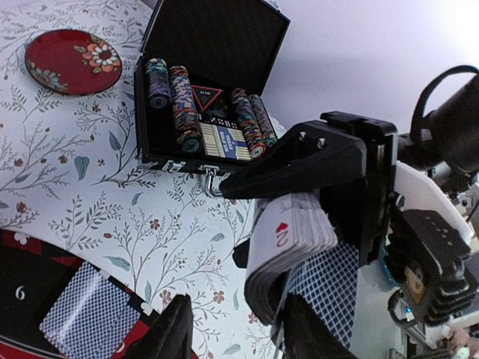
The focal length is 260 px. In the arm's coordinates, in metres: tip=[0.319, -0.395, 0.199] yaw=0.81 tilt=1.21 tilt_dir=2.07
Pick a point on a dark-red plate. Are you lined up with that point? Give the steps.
Dark-red plate: pixel (74, 61)
Spot straight below the gripper: (120, 318)
Error right in the picture ≈ -0.176 m
Error up in the picture ≈ 0.312 m
Picture right, in the arm's axes = (cos(yaw), sin(yaw)) = (cos(0.81), sin(0.81)) = (0.689, 0.724)
Picture up, in the arm's axes = (-sin(yaw), cos(yaw)) = (-0.724, 0.689)
Move = error right × picture right + error up × picture up = -0.176 × (0.689, 0.724) + 0.312 × (-0.724, 0.689) = (-0.347, 0.088) m
Goal = tip + move = (0.319, -0.395) + (-0.347, 0.088) = (-0.028, -0.307) m
Distance to move = √((-0.347)² + 0.088²) = 0.358 m
Lined up (within 0.02 m)? 0.358 ≥ 0.02, so no
